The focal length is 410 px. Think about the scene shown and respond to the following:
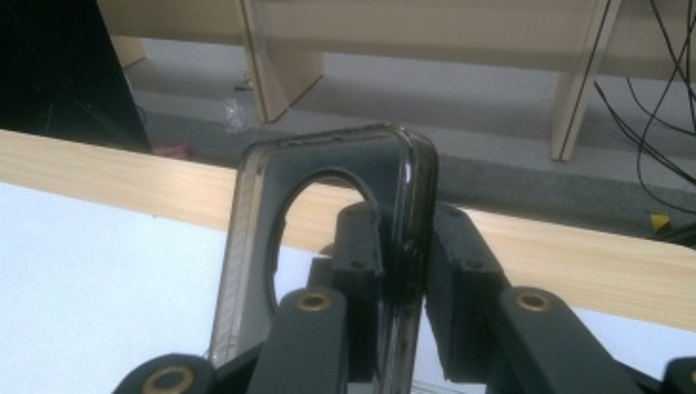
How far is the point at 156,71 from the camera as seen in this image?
235.5 cm

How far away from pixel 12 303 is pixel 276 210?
0.804 ft

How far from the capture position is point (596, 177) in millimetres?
1415

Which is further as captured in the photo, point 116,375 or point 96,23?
point 96,23

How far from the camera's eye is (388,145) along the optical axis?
0.359 feet

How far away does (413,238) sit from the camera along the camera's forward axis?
100mm

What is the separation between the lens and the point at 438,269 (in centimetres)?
8.9

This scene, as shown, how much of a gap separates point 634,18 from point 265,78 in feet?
4.197

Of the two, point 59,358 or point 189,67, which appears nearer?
point 59,358

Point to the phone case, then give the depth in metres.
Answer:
[250,250], 0.126 metres

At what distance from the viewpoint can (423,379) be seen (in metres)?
0.206

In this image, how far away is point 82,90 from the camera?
4.264 feet

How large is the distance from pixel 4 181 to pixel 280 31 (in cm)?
132.7

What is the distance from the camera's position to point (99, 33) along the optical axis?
1.203 metres

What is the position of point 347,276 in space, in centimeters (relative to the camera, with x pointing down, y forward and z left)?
(1.5, 7.9, 0.0)

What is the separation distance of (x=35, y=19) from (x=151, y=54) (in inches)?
58.39

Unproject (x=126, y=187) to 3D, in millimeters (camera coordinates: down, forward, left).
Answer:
(-9, 391, 206)

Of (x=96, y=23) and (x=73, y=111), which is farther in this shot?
(x=73, y=111)
